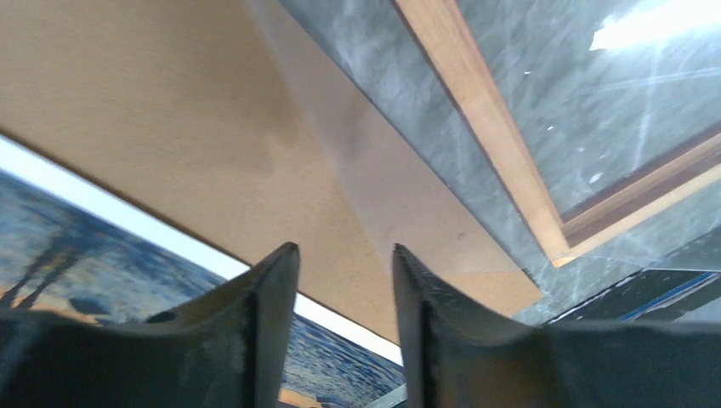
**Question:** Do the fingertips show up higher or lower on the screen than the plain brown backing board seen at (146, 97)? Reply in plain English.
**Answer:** The fingertips are lower in the camera image.

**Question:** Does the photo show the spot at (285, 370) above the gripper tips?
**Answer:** No.

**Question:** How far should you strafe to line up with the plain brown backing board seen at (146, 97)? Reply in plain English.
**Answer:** It comes to 7.7 cm left.

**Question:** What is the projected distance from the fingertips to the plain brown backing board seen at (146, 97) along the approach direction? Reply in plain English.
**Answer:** Approximately 4.1 cm.

